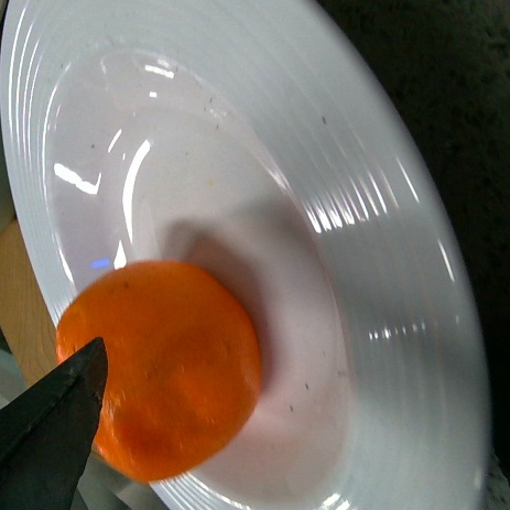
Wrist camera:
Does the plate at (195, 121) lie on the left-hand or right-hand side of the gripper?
left

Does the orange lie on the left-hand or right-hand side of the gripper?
left

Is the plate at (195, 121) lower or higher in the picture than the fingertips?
higher

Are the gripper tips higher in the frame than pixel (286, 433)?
yes

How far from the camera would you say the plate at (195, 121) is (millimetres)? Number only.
134

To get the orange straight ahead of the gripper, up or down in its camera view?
down

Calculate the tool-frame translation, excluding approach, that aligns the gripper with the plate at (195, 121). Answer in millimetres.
left: 22 / up: 37

